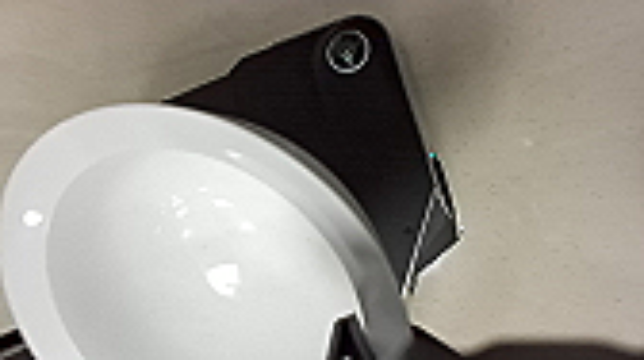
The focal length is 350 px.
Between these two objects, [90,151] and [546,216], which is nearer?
[90,151]

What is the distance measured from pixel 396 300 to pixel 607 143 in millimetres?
682

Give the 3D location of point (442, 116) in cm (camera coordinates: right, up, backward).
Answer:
(23.7, 12.3, -67.5)

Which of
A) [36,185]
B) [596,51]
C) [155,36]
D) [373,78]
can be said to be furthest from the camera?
[155,36]

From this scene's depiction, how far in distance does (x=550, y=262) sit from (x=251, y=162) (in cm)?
68.9

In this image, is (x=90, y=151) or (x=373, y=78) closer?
(x=90, y=151)

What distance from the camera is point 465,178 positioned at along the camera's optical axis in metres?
0.668

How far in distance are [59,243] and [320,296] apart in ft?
0.409

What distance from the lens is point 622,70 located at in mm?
615

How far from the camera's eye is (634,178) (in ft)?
1.997

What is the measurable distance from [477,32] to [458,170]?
0.861ft

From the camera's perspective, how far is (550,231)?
0.647 m

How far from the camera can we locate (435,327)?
0.736 meters

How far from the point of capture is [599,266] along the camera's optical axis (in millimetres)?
641

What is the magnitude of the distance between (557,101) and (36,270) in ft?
2.492

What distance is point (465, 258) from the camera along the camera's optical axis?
2.213 feet

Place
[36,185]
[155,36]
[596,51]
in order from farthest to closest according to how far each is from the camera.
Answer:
[155,36] > [596,51] > [36,185]

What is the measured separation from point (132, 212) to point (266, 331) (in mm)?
88

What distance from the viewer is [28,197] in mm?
154

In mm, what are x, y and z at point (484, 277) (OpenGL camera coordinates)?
(318, -191, -673)

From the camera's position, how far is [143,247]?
17.4 centimetres

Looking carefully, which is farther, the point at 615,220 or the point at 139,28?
the point at 139,28

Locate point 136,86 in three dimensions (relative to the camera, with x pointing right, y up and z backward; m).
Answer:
(-0.450, 0.229, -0.842)
